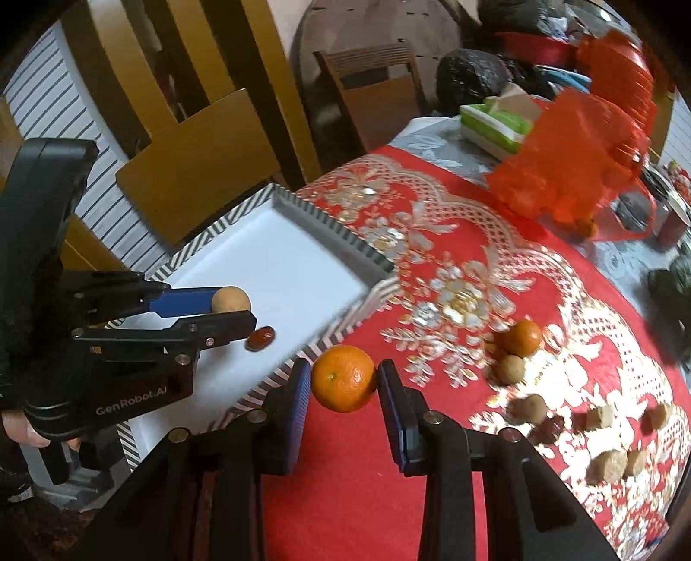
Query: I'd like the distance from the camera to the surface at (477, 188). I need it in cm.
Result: 30.3 centimetres.
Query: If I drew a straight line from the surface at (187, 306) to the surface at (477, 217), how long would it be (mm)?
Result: 304 millimetres.
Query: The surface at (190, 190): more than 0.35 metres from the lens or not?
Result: Yes.
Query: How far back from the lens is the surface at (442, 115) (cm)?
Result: 74.5 centimetres.
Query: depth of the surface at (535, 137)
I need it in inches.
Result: 8.2 inches.
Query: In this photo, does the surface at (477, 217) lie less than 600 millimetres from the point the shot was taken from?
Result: Yes.
